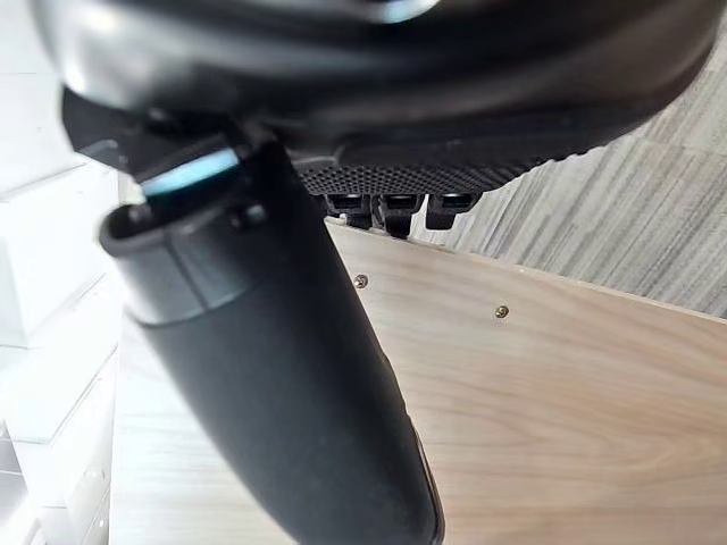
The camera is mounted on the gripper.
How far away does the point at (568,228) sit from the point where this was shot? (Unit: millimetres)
1047 mm
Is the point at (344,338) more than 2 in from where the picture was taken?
Yes
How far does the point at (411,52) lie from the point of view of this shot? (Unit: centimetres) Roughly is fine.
4 cm
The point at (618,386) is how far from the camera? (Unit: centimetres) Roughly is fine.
22 cm
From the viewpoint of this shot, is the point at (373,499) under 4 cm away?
No
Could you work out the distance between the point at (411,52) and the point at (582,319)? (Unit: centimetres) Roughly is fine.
20 cm
